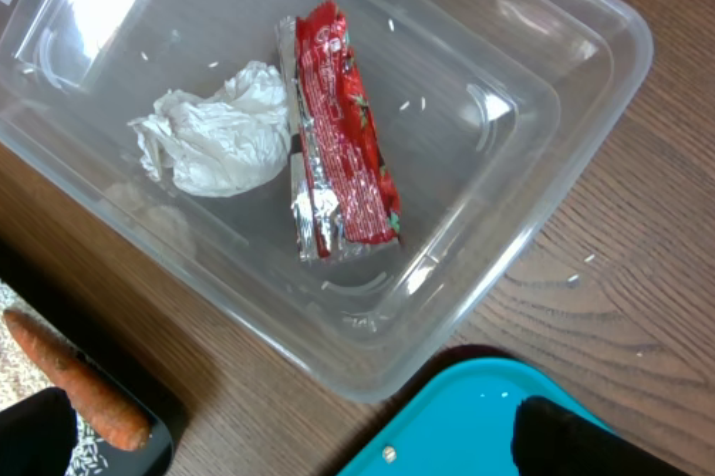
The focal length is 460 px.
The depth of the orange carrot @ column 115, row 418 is 28.8 centimeters.
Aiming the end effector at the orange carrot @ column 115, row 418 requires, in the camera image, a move down.
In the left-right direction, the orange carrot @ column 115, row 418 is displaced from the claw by 11.2 centimeters left.
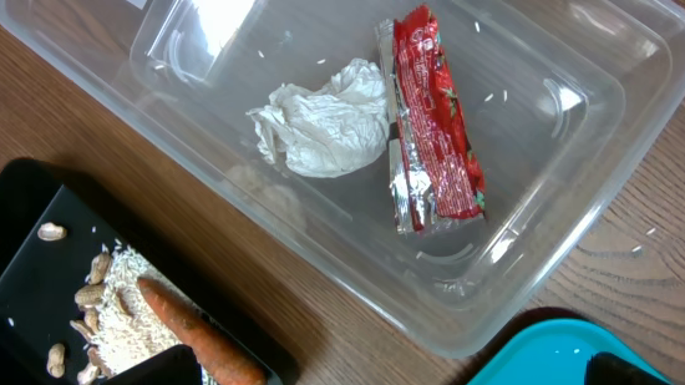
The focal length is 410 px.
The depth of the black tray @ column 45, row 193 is 32.4 centimeters.
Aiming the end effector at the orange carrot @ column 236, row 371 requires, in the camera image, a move down.
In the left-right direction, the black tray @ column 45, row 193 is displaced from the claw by 28.1 centimeters left.
